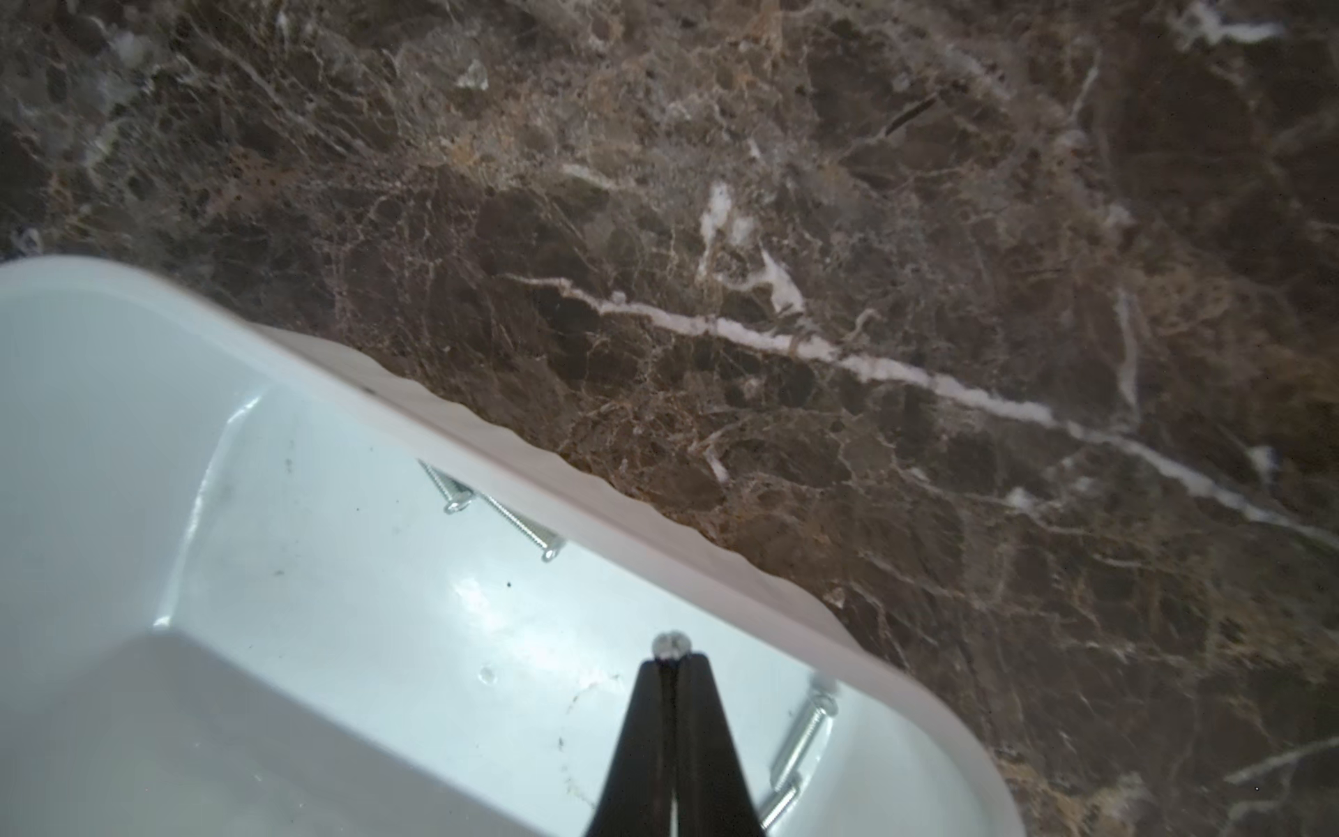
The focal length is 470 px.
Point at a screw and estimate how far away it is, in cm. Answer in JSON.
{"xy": [820, 707], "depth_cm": 15.0}
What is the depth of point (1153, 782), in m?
0.15
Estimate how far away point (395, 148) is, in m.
0.15
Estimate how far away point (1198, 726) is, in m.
0.15
